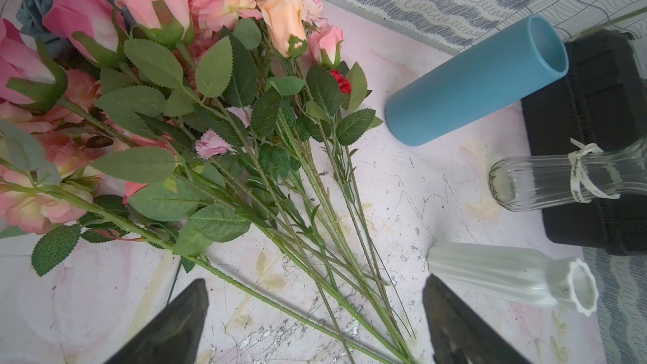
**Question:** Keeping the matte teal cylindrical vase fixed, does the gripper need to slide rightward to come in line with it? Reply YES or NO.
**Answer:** YES

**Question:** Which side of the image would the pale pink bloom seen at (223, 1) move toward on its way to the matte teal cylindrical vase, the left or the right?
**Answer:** right

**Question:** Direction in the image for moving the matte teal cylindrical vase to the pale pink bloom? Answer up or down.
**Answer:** up

